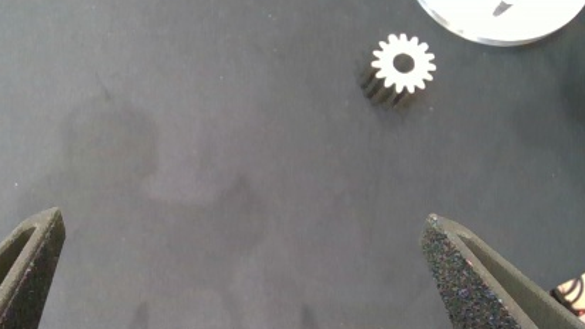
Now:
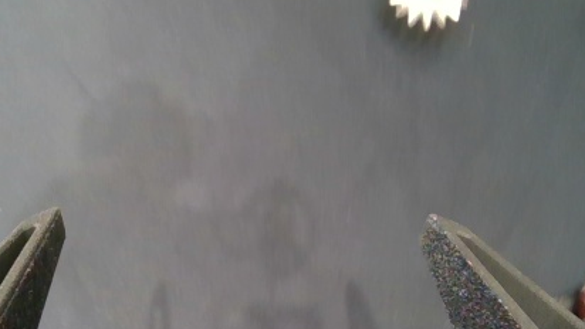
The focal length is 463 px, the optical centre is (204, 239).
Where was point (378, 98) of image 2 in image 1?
[350, 148]
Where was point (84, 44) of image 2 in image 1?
[110, 60]
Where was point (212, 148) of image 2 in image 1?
[207, 166]
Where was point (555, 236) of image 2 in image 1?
hidden
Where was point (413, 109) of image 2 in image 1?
[378, 162]
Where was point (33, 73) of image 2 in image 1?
[60, 76]
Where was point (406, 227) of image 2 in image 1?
[359, 258]
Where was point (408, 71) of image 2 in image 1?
[377, 130]
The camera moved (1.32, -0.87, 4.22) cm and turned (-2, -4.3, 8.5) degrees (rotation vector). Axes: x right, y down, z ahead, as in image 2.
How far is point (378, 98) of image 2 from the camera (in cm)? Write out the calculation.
Same point in image 1: (350, 148)
Lens distortion: small
Without the rotation = (350, 148) rotated by (2, 4.3, -8.5) degrees = (373, 105)
Parallax in y = 105 - 98 = 7 px, too small to triangulate
Depth: about 26.7 cm
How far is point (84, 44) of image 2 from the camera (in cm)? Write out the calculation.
Same point in image 1: (110, 60)
Lens distortion: small
Without the rotation = (110, 60) rotated by (2, 4.3, -8.5) degrees = (118, 57)
Parallax in x = 118 - 84 = 34 px
Pixels from centre = 118 - 204 = -86 px
Depth = (focal length * move right - pixels from centre * move ahead) / parallax = (463 * 1.32 - (-86) * 4.22) / 34 = (611.16 - (-362.92)) / 34 = 974.08 / 34 = 28.6 cm
